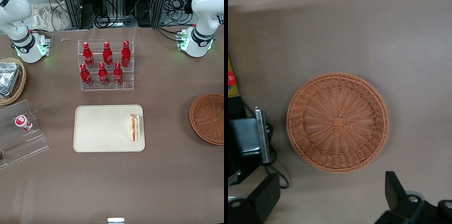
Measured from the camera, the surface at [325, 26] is 0.525 meters away.
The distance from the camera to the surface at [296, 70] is 0.555 meters.
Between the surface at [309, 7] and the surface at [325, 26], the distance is 0.067 meters.
